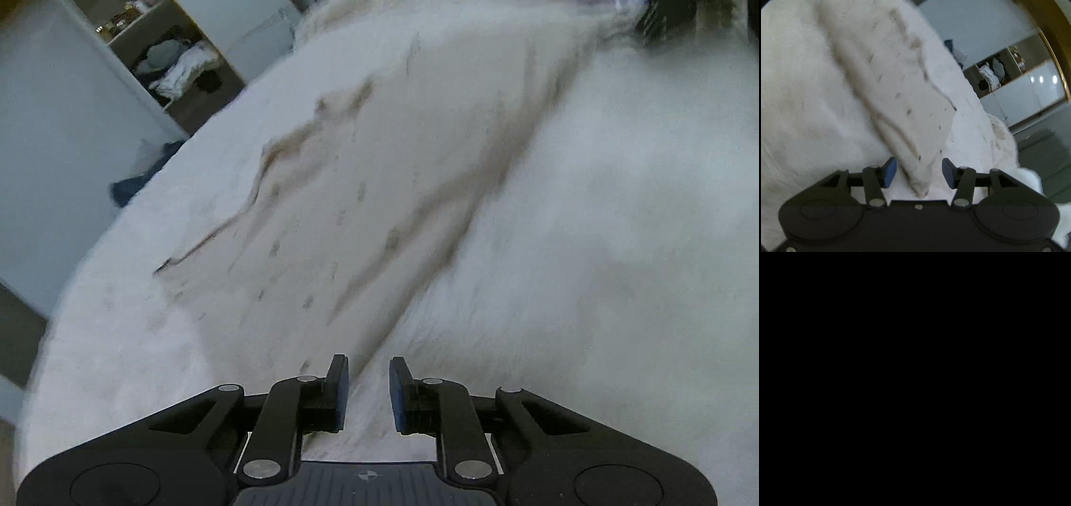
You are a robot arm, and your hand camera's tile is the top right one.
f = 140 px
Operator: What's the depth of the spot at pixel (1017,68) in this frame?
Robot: Close to 5.3 feet.
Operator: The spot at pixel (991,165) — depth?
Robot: Looks like 1.7 feet.
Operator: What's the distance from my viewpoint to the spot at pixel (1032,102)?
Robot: Somewhere near 5.1 feet.
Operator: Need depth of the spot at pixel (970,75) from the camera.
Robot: Estimated at 6.2 feet.
